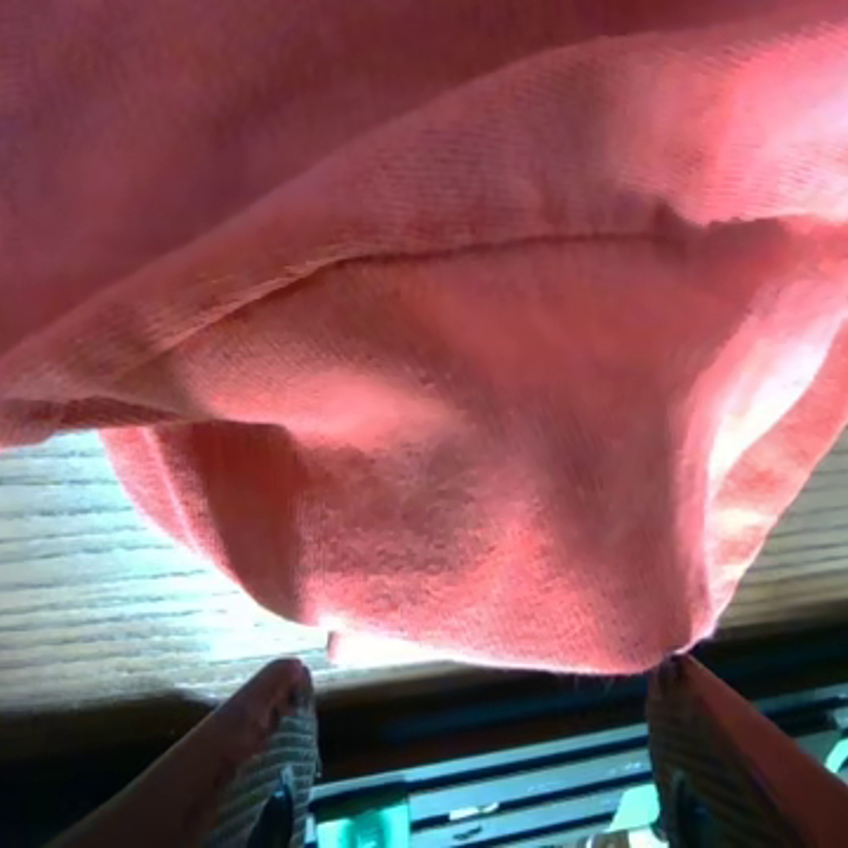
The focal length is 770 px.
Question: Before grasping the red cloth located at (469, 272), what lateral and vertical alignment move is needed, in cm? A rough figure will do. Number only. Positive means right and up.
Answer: (+0, +5)

